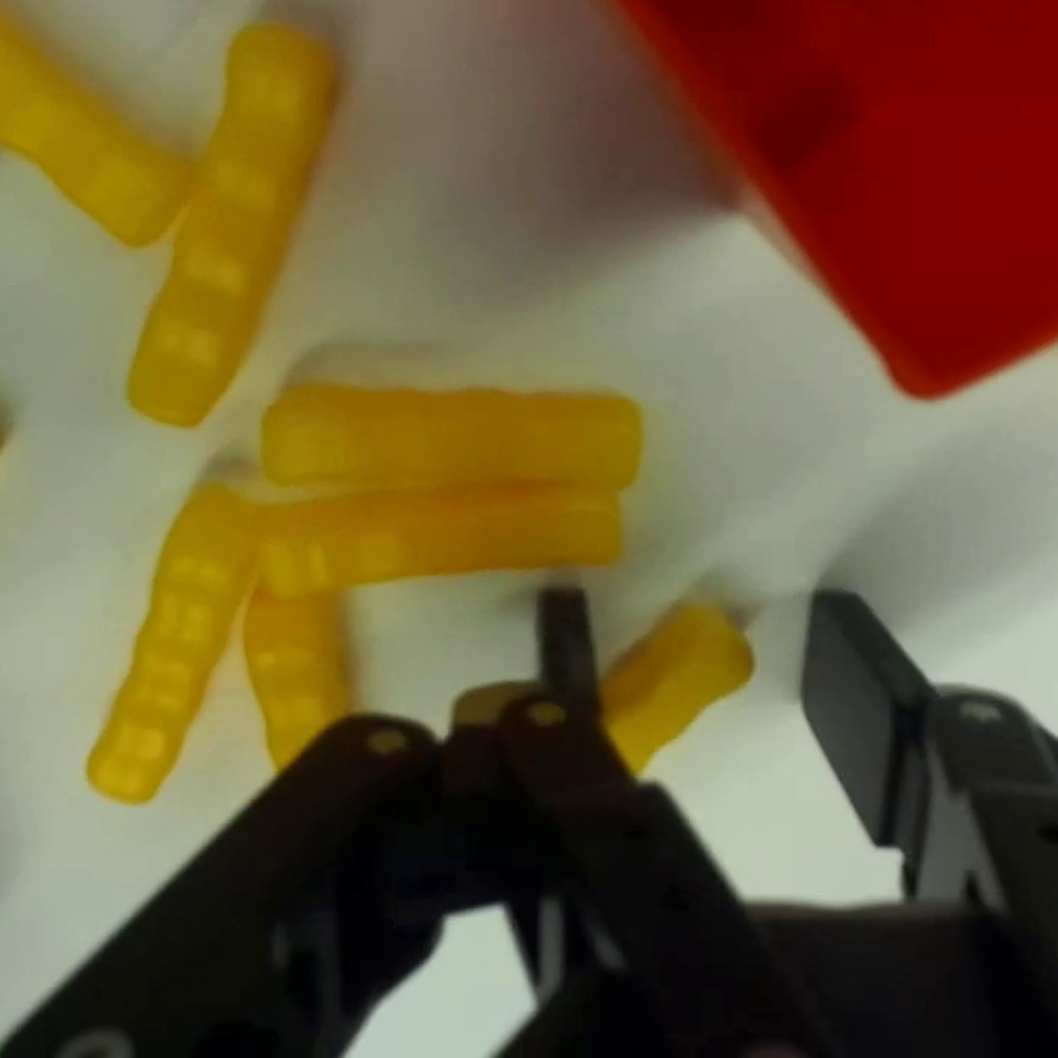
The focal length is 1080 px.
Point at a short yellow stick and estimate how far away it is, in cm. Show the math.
Location: (676, 681)
Edges: (638, 641), (700, 715)
Size in pixels = sqrt((700 - 638)^2 + (715 - 641)^2) = 97 px
Real size ≈ 1.5 cm
Depth = focal length * real size / size in pixels = 1080 * 1.5 / 97 = 16.7 cm
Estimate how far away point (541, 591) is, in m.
0.166
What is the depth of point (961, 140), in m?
0.095
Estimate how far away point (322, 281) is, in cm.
15.0
